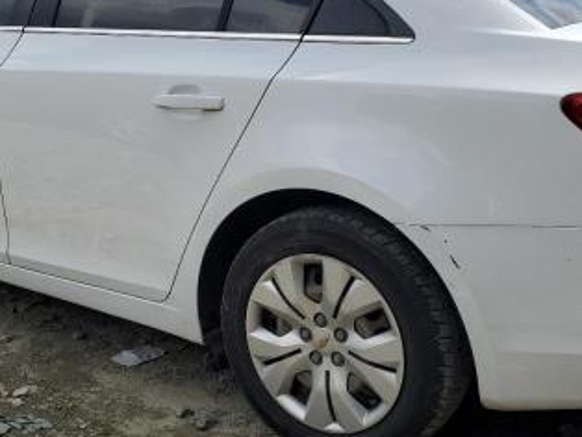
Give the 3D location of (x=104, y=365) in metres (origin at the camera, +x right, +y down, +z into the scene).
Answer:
(-0.64, 0.50, 3.45)

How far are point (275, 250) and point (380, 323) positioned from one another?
1.12 feet

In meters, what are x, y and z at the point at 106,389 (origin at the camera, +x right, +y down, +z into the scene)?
(-0.60, 0.56, 3.29)

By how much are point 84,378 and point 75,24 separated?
1166mm

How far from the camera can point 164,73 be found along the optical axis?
289 centimetres

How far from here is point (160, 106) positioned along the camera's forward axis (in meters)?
2.87

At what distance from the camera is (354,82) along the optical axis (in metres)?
2.55

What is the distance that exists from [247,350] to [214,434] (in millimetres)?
335

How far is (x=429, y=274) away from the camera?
8.19 feet

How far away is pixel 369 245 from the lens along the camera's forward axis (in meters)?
2.53

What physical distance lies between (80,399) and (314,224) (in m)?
1.10

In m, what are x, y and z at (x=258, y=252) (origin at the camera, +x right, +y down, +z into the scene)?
(-0.09, 0.09, 2.75)

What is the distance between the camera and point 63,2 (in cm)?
323

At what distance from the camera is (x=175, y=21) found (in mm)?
2968

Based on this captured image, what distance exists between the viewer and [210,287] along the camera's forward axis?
2.96m

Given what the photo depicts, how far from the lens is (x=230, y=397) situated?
3249 mm

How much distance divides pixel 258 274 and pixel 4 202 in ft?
3.45

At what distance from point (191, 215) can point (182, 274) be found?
0.63ft
